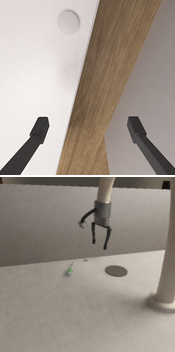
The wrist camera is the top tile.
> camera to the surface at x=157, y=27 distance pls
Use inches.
~27.3 in
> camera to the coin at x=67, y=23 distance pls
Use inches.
~5.1 in
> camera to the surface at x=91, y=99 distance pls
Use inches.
~39.2 in
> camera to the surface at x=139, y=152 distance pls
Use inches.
~23.7 in
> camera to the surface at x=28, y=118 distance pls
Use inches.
~7.4 in
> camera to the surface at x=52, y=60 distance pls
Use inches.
~5.9 in
